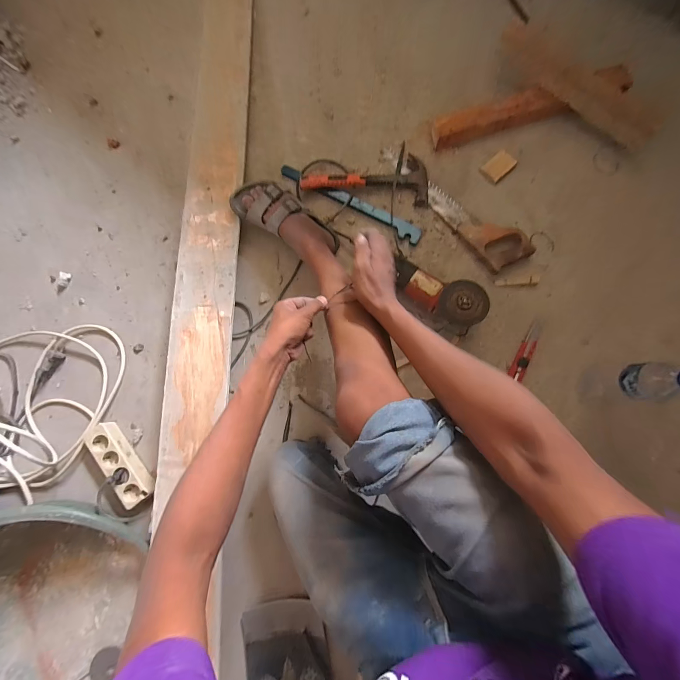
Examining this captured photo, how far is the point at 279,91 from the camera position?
0.824 meters

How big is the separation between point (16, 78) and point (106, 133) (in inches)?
14.99

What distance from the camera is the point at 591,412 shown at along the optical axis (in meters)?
0.657

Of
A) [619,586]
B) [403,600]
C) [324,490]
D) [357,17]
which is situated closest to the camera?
[619,586]

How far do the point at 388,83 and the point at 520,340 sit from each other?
2.420 feet

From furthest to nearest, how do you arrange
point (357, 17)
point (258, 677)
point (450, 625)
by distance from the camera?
point (357, 17)
point (258, 677)
point (450, 625)

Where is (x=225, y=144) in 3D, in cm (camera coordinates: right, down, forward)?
(-29.0, -49.7, 77.9)

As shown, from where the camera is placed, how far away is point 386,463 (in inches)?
13.64

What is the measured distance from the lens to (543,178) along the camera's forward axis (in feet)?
2.420

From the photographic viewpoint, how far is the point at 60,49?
0.919 m

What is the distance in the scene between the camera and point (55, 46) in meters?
0.921

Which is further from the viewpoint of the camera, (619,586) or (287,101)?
(287,101)

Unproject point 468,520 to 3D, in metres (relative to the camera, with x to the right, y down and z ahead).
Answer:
(0.135, 0.189, 0.321)

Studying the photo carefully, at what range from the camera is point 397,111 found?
787 mm

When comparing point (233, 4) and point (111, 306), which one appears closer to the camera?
point (111, 306)

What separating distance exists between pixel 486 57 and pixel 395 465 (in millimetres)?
1025

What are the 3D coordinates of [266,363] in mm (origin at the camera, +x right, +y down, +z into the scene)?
(-99, 32, 408)

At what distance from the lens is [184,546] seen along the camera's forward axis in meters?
0.297

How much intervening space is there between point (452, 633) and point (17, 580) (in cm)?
92.8

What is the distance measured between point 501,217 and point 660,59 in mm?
597

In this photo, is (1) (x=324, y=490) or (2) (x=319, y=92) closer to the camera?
(1) (x=324, y=490)

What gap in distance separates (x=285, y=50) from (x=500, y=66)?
1.852ft

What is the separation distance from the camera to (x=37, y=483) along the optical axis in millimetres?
714
